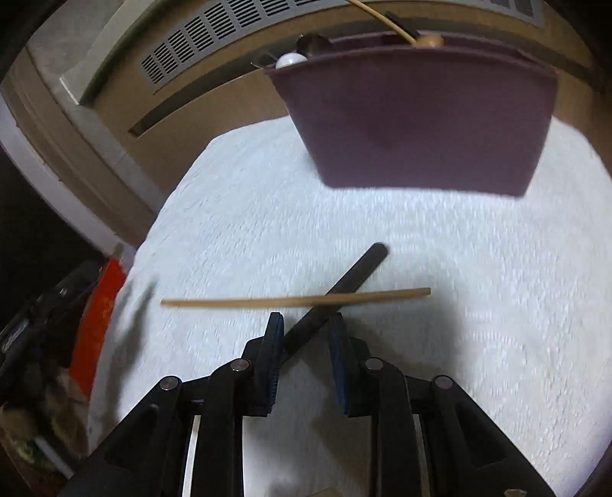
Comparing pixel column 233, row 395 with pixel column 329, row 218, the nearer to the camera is pixel column 233, row 395.
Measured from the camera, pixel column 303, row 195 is 19.0 centimeters away.
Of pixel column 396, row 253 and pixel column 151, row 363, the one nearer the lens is pixel column 396, row 253.
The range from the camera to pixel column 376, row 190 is 16.6 centimeters.
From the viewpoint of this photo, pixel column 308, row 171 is 20.4 centimeters away.
